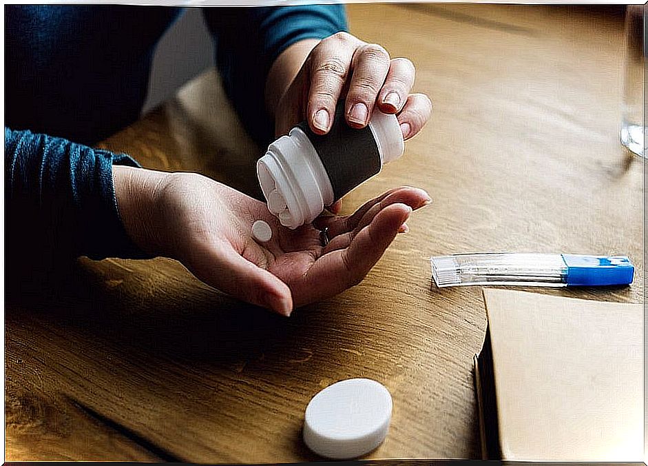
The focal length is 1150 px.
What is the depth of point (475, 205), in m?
0.71
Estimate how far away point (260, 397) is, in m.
0.58
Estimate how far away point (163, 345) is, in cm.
61.7
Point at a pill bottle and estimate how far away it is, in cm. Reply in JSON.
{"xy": [324, 165], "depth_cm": 60.2}
